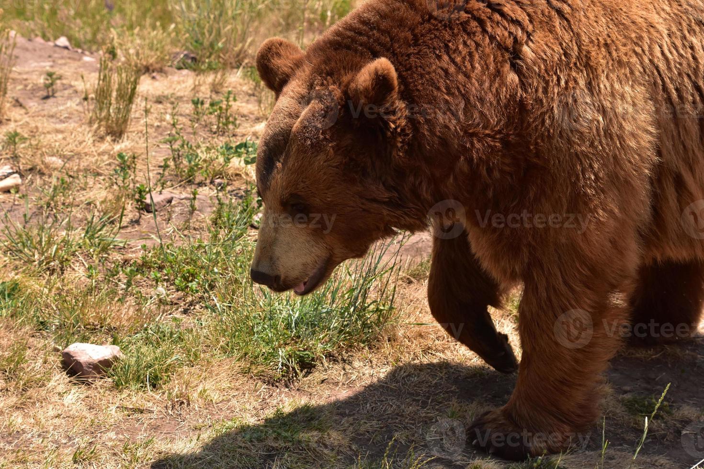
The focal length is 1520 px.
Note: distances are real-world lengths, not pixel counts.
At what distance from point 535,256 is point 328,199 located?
3.17 feet

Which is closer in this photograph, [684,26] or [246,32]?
[684,26]

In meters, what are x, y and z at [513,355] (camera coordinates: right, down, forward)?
(0.94, 0.70, 8.78)

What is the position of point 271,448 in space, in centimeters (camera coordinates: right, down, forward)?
(-39, 104, 735)

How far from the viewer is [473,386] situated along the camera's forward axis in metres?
8.68

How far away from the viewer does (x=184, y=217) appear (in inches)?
442

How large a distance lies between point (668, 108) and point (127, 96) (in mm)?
7114

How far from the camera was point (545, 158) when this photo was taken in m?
6.43

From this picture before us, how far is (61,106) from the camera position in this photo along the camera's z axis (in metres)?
14.0

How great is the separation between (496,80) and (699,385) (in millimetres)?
3105

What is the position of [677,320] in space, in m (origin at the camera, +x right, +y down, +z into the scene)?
(2.03, 0.54, 9.45)

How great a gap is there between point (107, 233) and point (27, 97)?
13.6ft

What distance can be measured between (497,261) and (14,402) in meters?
2.61

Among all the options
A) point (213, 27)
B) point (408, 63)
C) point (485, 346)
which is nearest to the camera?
point (408, 63)

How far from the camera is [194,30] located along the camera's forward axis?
53.3ft

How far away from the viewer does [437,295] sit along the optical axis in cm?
855

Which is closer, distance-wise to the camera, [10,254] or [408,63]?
[408,63]

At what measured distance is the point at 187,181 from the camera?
39.6ft

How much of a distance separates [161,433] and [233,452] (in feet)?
1.67

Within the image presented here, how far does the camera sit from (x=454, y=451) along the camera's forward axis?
754 centimetres

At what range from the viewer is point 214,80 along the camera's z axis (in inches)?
595

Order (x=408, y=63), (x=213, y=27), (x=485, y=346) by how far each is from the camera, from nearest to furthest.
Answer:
(x=408, y=63), (x=485, y=346), (x=213, y=27)

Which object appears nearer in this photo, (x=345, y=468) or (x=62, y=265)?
(x=345, y=468)
